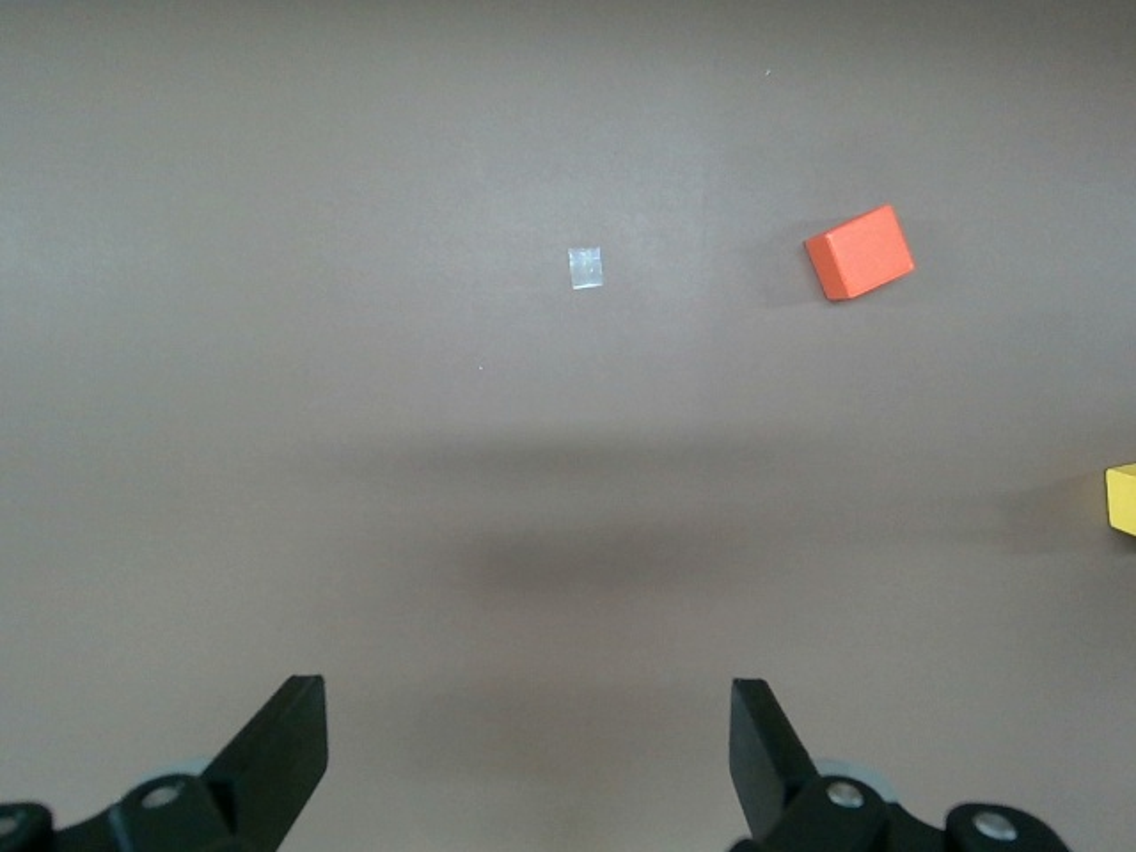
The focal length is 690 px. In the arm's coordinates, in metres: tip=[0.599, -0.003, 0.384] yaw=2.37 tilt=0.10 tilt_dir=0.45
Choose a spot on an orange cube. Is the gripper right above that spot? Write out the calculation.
Orange cube: pixel (858, 256)
Where the gripper would land: (578, 421)
Offset right in the image ~ 0.199 m
Offset up in the image ~ 0.121 m
Image right, in the arm's axes = (cos(yaw), sin(yaw)) = (cos(2.37), sin(2.37)) = (-0.717, 0.697)
Image up, in the arm's axes = (-sin(yaw), cos(yaw)) = (-0.697, -0.717)
Move = offset right * image right + offset up * image up = 0.199 * (-0.717, 0.697) + 0.121 * (-0.697, -0.717) = (-0.227, 0.052) m
New position = tip + move = (0.599, -0.003) + (-0.227, 0.052) = (0.372, 0.049) m
Length of the move = sqrt((-0.227)**2 + 0.052**2) = 0.233 m
Lined up (within 0.02 m)? 0.233 >= 0.02, so no
